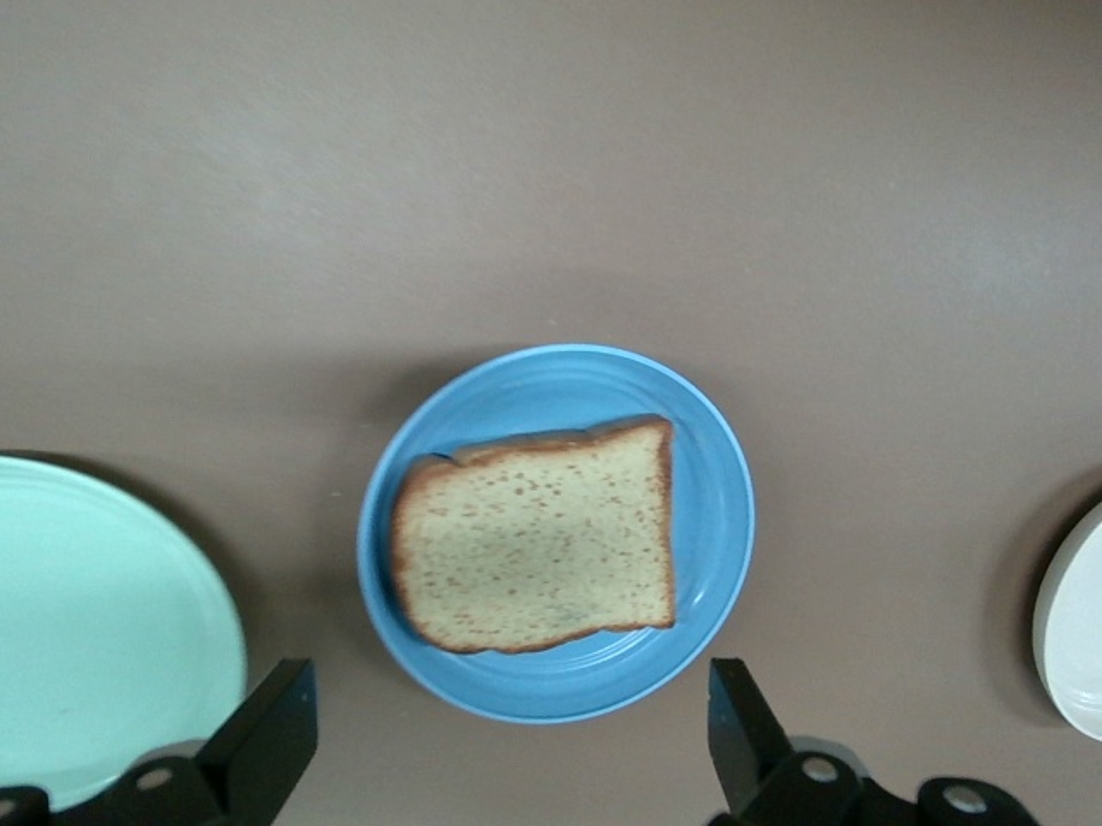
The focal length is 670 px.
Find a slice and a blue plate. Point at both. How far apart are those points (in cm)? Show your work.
Slice: at (529, 542), depth: about 33.0 cm
Blue plate: at (560, 386), depth: about 33.0 cm
Difference in the image plane: about 7.9 cm
Depth difference = 33.0 - 33.0 = 0.0 cm
Straight-line distance = sqrt(difference in the image plane^2 + depth difference^2) = sqrt(7.9^2 + 0.0^2) = 7.9 cm
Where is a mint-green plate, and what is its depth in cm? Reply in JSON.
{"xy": [121, 627], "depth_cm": 30.5}
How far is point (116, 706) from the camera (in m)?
0.31
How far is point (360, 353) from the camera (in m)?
0.31
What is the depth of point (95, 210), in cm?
27.4
